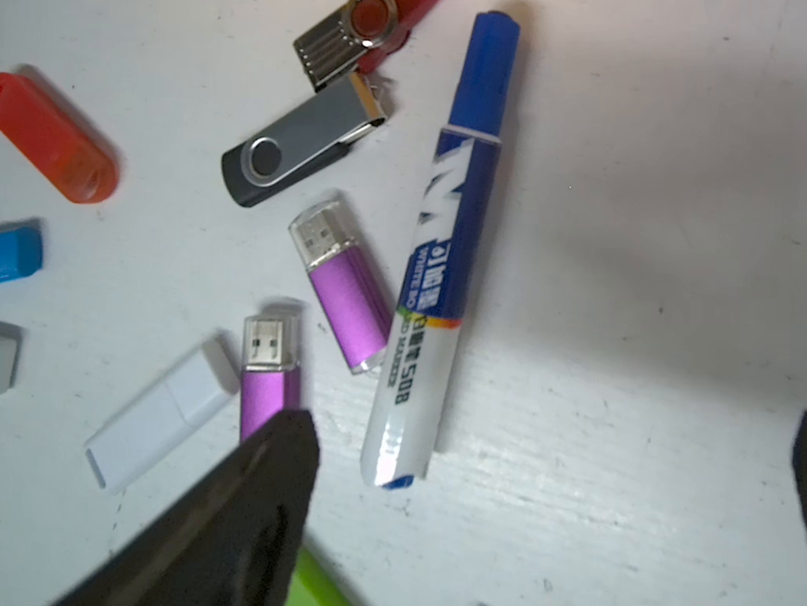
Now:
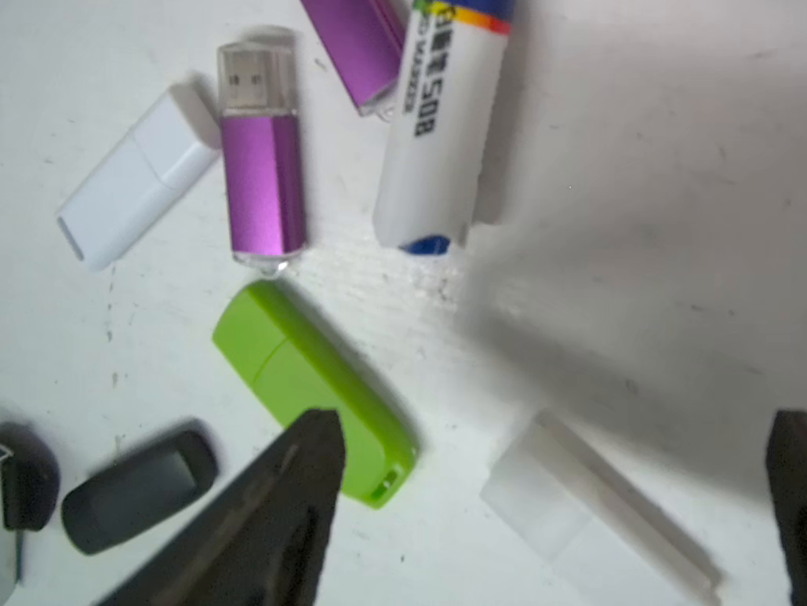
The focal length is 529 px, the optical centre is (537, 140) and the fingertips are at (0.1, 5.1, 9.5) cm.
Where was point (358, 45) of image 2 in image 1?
[354, 321]
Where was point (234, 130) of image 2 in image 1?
[252, 381]
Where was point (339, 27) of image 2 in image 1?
[340, 306]
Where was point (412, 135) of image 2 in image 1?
[393, 403]
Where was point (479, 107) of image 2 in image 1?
[440, 378]
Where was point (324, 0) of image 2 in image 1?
[330, 286]
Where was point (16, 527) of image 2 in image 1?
out of view
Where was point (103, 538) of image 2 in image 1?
out of view
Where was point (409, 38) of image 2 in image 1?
[394, 329]
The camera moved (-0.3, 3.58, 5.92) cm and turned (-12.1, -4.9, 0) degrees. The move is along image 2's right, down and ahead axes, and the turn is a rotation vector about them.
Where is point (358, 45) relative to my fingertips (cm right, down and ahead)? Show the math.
In image 1: (354, 321)
Lens distortion: small, but non-square pixels can throw off triangulation
Depth by eye ≈ 11.3 cm
Right of the camera = (x − centre x) × depth / focal length = (358 − 537) × 11.3 / 529 = -3.8 cm
Down from the camera = (y − centre y) × depth / focal length = (45 − 140) × 11.3 / 529 = -2.0 cm
From the fingertips = (right, down, depth) − fingertips = (-3.8, -2.0, 11.3) − (0.1, 5.1, 9.5) = (-3.9, -7.1, 1.8) cm
Between the fingers? no
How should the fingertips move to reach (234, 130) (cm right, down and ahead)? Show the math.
In image 1: (252, 381)
Lens distortion: small, but non-square pixels can throw off triangulation
Depth by eye ≈ 12.4 cm
Right of the camera = (x − centre x) × depth / focal length = (234 − 537) × 12.4 / 529 = -7.1 cm
Down from the camera = (y − centre y) × depth / focal length = (130 − 140) × 12.4 / 529 = -0.2 cm
From the fingertips = (right, down, depth) − fingertips = (-7.1, -0.2, 12.4) − (0.1, 5.1, 9.5) = (-7.2, -5.3, 2.9) cm
Between the fingers? no
